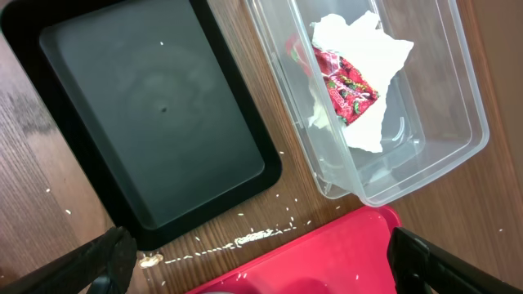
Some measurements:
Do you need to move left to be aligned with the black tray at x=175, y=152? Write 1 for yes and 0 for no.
1
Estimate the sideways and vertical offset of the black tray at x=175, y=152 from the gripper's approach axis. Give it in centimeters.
left: 10.3 centimeters; down: 7.2 centimeters
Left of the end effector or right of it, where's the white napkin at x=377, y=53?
right
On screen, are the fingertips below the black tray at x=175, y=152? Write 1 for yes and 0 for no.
1
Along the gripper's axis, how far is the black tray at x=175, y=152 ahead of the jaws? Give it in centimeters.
21.0 centimeters
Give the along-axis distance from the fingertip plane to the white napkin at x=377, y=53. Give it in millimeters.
287 millimeters
